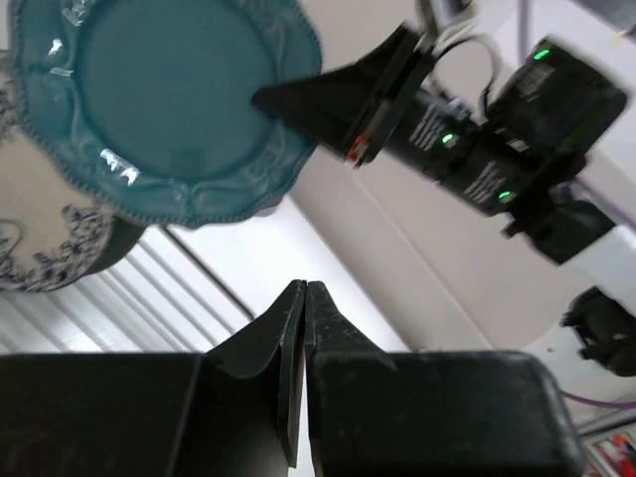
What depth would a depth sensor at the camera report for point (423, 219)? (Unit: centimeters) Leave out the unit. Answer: 85
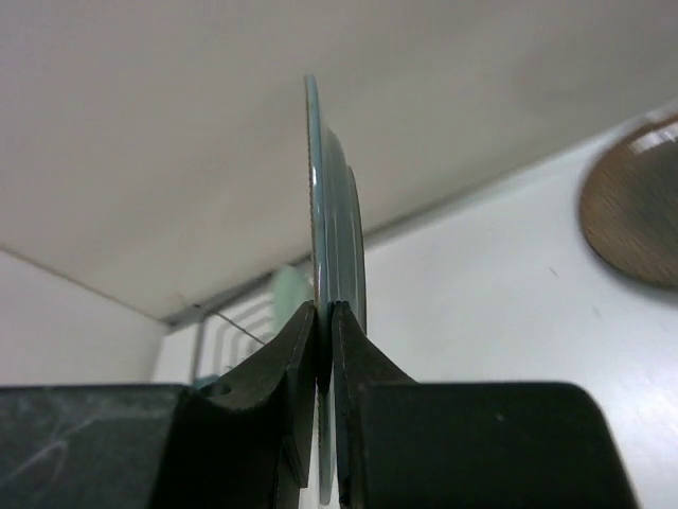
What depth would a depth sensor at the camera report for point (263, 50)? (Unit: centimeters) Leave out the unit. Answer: 49
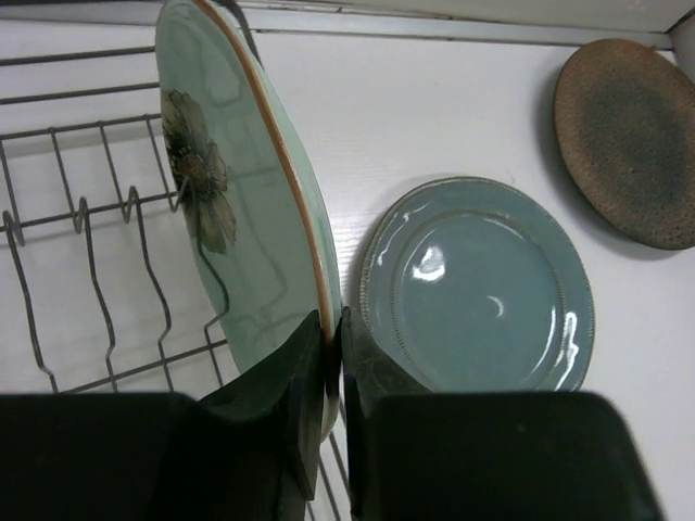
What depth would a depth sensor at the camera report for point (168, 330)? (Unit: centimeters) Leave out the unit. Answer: 30
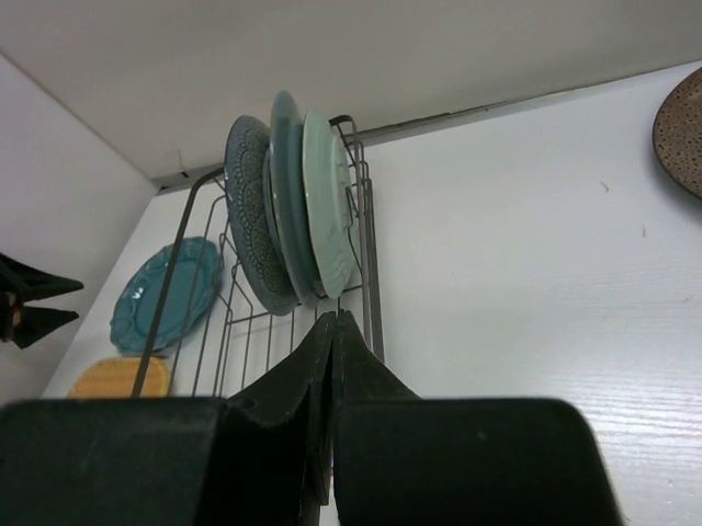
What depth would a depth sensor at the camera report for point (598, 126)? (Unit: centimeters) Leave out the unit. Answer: 49
